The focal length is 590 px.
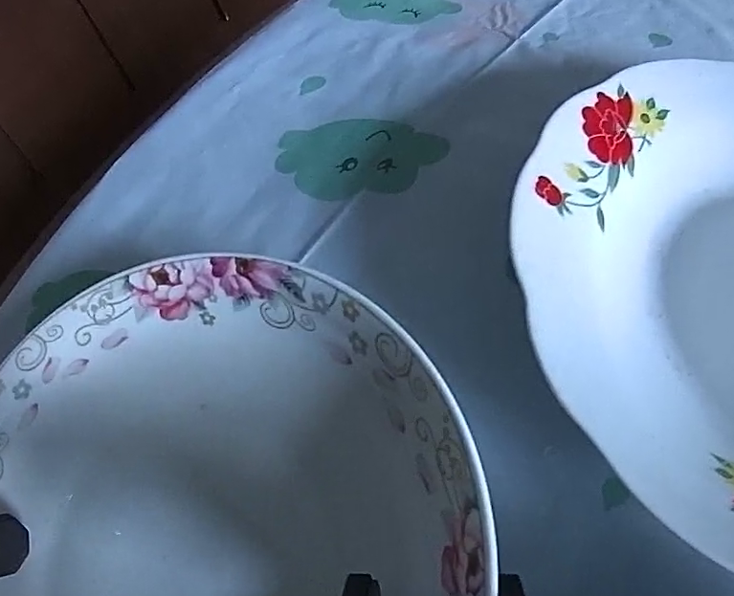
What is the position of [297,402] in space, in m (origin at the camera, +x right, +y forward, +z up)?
(-0.018, 0.151, -0.027)

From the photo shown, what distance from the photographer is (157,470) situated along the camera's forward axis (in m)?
0.157

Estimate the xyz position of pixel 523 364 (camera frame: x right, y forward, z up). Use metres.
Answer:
(0.042, 0.153, -0.017)

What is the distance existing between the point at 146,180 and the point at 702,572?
247 mm

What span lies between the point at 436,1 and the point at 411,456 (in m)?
0.240

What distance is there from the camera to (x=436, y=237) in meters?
0.184

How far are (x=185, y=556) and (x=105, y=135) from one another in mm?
1850

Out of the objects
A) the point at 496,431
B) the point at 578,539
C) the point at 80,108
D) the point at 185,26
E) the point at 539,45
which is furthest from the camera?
the point at 185,26

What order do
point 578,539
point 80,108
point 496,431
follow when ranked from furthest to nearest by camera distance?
point 80,108, point 496,431, point 578,539

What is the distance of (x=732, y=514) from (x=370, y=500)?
0.083 m

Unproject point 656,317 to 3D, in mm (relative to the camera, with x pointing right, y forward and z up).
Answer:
(79, 148, -2)

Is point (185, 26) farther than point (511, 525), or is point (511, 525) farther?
point (185, 26)

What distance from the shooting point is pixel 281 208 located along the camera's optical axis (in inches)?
8.21

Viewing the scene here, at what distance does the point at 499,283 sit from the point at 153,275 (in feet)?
0.326

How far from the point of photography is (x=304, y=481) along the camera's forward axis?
14.3 centimetres

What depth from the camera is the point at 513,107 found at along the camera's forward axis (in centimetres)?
21.3

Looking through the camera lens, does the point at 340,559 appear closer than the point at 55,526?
Yes

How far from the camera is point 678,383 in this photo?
137 millimetres

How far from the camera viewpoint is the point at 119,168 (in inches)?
9.94

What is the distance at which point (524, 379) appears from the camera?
0.151 m

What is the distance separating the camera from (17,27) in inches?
51.25
